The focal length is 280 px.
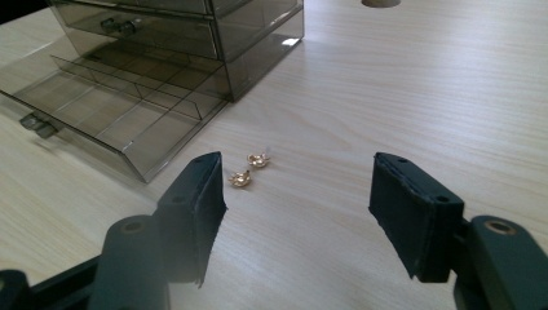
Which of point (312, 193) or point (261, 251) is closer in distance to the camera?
point (261, 251)

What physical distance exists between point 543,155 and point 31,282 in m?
0.30

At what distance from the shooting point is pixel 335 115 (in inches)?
8.52

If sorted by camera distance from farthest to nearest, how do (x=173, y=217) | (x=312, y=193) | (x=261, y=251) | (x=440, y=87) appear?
(x=440, y=87) > (x=312, y=193) > (x=261, y=251) > (x=173, y=217)

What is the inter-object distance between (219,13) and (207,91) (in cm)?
5.5

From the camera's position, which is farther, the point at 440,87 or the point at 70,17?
the point at 70,17

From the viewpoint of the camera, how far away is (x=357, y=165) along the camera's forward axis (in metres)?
0.18

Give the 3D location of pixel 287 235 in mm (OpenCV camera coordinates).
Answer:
(8, 44, 152)

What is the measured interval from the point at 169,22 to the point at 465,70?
0.25 m

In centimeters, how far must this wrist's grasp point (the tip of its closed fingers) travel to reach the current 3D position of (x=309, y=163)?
7.5

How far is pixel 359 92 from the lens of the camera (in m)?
0.23

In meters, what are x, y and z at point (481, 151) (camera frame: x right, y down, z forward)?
(0.132, -0.002, 0.177)

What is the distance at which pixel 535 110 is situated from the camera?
19.7 centimetres

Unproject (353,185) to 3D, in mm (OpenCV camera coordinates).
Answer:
(48, 19, 170)

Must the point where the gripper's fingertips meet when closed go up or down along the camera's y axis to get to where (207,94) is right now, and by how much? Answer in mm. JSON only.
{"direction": "up", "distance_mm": 53}

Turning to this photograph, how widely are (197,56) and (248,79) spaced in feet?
0.15

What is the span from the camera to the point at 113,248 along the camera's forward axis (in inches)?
2.37

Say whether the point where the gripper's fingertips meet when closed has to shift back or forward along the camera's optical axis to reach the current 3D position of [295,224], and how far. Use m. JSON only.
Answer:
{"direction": "forward", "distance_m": 0.044}

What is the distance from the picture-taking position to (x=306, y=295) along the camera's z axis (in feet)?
0.43

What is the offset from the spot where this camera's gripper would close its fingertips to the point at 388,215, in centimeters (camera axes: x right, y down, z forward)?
(2.7, 1.2, -2.4)

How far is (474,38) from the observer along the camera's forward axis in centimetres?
27.1

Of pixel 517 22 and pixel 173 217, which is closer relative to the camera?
pixel 173 217

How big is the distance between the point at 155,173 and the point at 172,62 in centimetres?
15.4

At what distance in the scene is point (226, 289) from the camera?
0.443 ft

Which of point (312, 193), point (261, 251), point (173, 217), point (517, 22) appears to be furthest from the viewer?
point (517, 22)

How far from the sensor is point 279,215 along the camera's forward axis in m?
0.16

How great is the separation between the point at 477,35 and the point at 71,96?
404 millimetres
